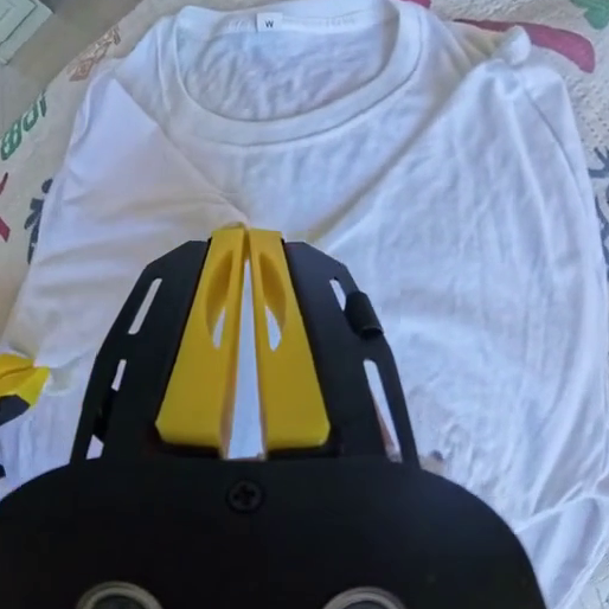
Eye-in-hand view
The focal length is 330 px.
Report the depth value at the surface at x=43, y=429.
A: 2 in B: 8 in C: 4 in
Answer: B: 8 in
Need depth of the surface at x=248, y=66 from the camera.
A: 2 in B: 16 in C: 7 in D: 3 in
Answer: C: 7 in
Quick one: the surface at x=395, y=140 or the surface at x=69, y=123, which is farther out from the camera?
A: the surface at x=69, y=123 B: the surface at x=395, y=140
Answer: A: the surface at x=69, y=123
How far away from the viewer does the surface at x=106, y=4 sit?
A: 31 in B: 14 in
Answer: A: 31 in
distance from camera to the surface at x=260, y=127?
A: 3 in B: 7 in
Answer: B: 7 in
